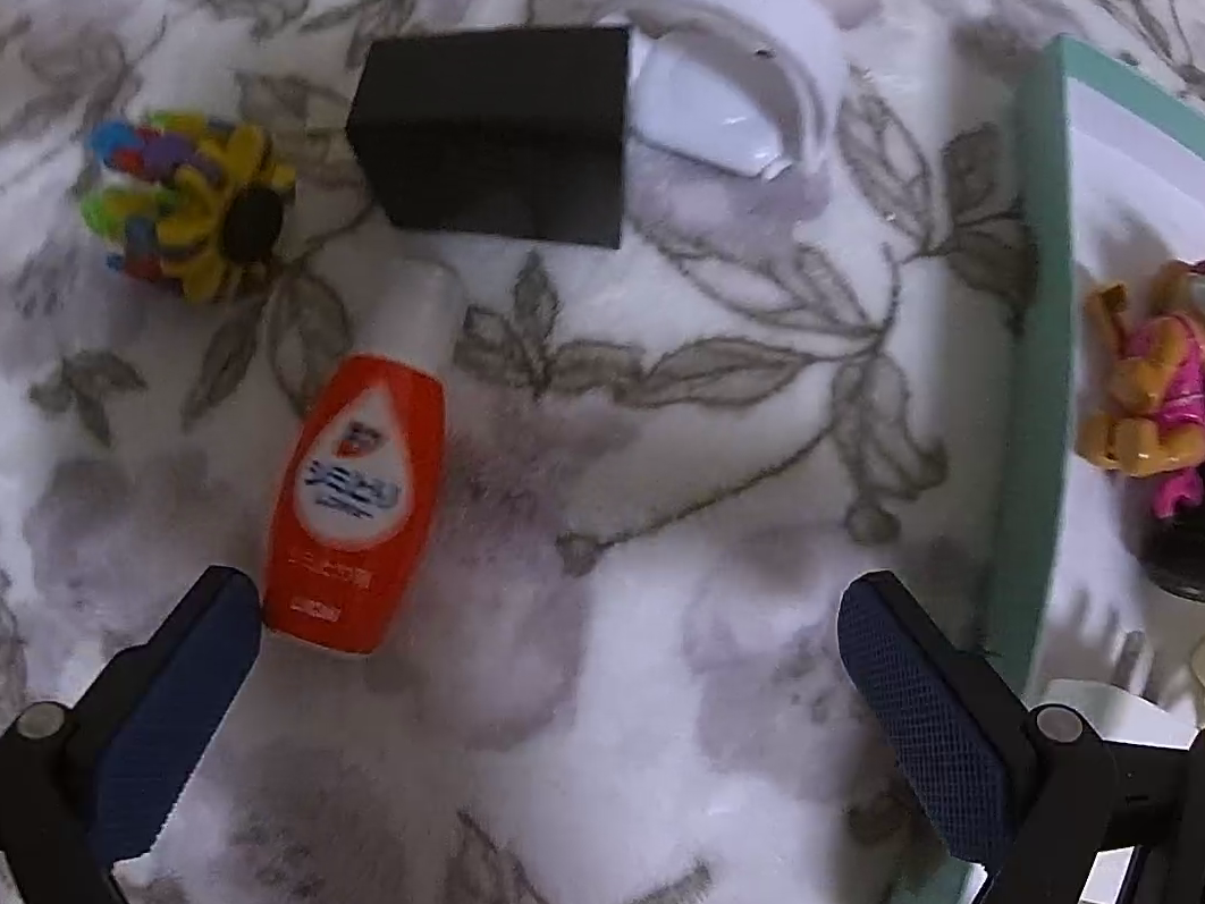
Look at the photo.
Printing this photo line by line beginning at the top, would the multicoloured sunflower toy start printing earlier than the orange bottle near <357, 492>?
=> yes
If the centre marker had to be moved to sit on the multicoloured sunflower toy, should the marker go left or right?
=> left
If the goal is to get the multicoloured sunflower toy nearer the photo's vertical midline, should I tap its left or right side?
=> left
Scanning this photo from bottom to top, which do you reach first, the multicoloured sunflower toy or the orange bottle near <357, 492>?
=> the orange bottle
